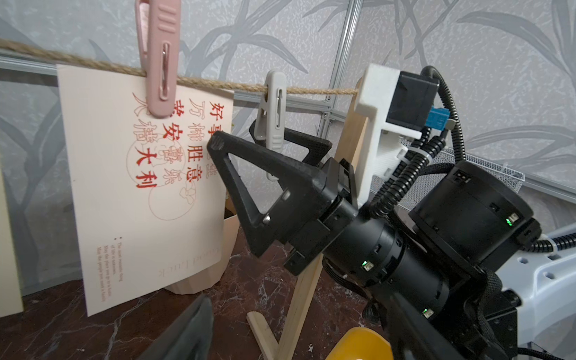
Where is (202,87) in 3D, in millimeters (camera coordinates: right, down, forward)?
(-55, -57, 152)

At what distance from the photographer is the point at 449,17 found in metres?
0.612

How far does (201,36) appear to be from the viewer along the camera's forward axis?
51.8 centimetres

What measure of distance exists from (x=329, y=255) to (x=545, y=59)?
0.717m

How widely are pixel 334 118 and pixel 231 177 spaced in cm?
79.3

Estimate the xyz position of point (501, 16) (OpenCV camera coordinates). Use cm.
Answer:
(53.0, -38.1, 53.8)

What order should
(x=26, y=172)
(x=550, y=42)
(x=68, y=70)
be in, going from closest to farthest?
(x=68, y=70), (x=26, y=172), (x=550, y=42)

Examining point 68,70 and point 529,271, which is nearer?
point 68,70

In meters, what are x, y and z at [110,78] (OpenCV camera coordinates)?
(-0.090, -0.048, 0.122)

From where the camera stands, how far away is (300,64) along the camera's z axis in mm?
743

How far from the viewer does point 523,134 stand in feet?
1.774

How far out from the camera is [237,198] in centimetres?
15.8

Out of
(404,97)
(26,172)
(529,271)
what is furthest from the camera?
(26,172)

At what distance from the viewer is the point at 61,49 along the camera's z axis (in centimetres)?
38.8

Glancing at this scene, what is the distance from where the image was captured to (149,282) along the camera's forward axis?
17.4 centimetres

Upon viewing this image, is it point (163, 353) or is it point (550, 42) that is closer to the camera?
point (163, 353)

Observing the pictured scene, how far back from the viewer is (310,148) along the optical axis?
222 millimetres

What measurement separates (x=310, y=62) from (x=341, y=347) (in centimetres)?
73.8

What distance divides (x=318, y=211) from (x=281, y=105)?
8.5 cm

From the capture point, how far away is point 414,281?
17.3cm

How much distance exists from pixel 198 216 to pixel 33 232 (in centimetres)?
49.3

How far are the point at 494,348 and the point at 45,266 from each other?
714 millimetres

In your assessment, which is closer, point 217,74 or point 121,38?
point 121,38
